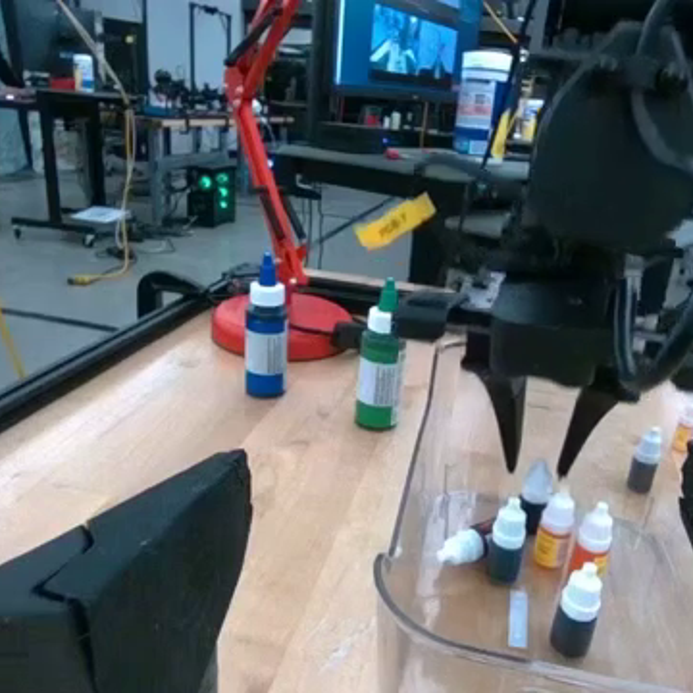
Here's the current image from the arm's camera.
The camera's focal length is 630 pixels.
The distance from the fingertips to the bottle at pixel (x=374, y=359) is 14.0 inches.
